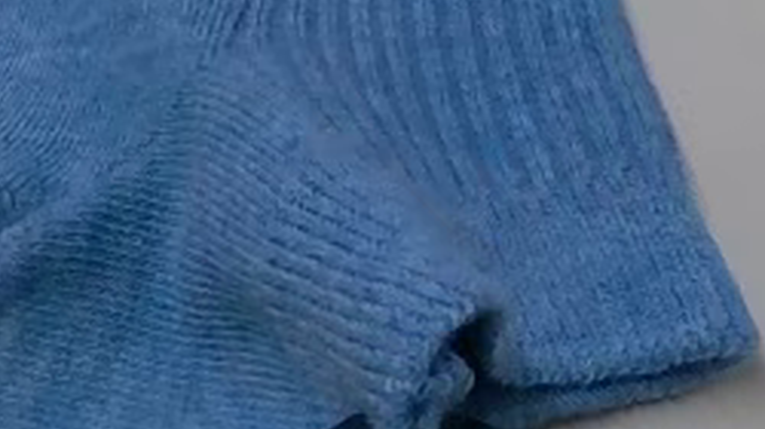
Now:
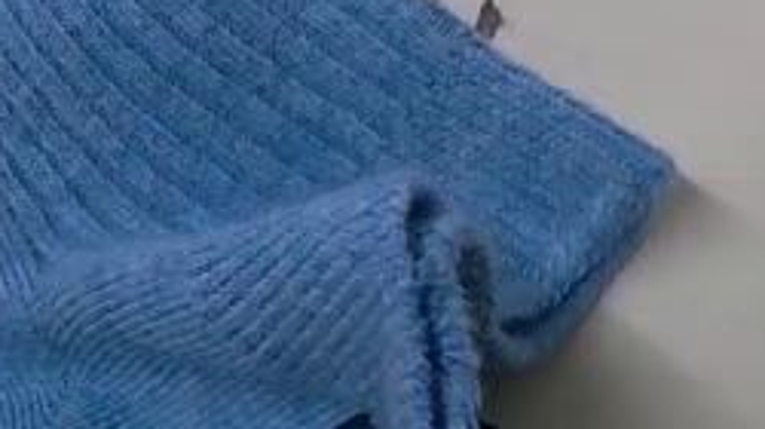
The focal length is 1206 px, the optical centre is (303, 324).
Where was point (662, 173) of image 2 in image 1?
moved
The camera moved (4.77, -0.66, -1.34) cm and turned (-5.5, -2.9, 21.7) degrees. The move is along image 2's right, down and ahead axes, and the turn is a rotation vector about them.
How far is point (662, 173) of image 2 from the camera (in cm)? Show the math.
In image 1: it moved, so can't triangulate
Depth by eye: about 10.0 cm
